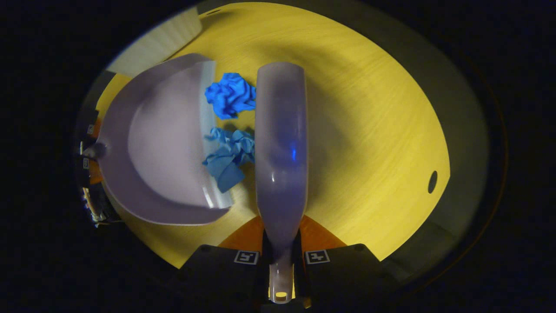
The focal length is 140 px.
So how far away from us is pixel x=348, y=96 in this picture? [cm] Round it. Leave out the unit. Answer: 14
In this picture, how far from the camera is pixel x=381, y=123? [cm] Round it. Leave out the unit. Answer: 14
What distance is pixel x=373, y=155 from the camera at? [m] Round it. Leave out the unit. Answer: 0.15
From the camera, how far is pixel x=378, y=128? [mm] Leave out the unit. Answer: 142
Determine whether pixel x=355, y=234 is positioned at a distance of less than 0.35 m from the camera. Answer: yes
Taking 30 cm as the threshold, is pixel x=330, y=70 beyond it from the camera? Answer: no
